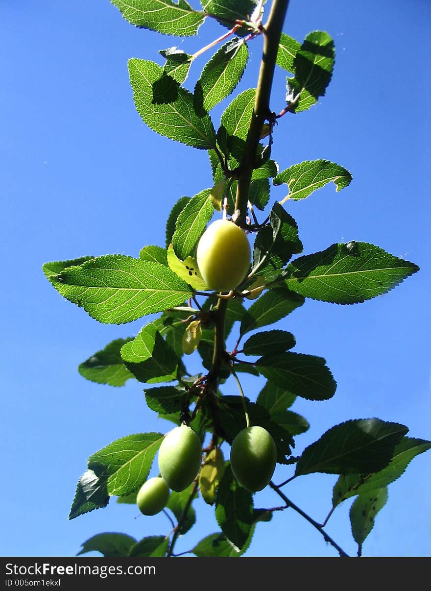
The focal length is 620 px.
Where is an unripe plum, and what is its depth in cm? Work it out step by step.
Position in the image: (223, 255)
Opposite edges: (223, 290), (224, 219)
Span in the image = sqrt((224 - 223)^2 + (290 - 219)^2) = 71 px
Physical span: about 2.7 cm
Depth = focal length * physical span / span in the image = 620 * 2.7 / 71 = 23.6 cm
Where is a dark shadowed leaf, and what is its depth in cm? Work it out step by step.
Position in the image: (353, 448)
Opposite edges: (296, 464), (407, 430)
Span in the image = sqrt((407 - 296)^2 + (464 - 430)^2) = 116 px
Physical span: about 5.6 cm
Depth = focal length * physical span / span in the image = 620 * 5.6 / 116 = 29.9 cm
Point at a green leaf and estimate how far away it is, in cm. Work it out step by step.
Position in the image: (121, 287)
Opposite edges: (52, 284), (190, 291)
Span in the image = sqrt((190 - 52)^2 + (291 - 284)^2) = 138 px
Physical span: about 5.9 cm
Depth = focal length * physical span / span in the image = 620 * 5.9 / 138 = 26.5 cm
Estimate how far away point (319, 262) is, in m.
0.268
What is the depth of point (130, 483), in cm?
32.0
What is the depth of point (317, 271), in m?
0.268
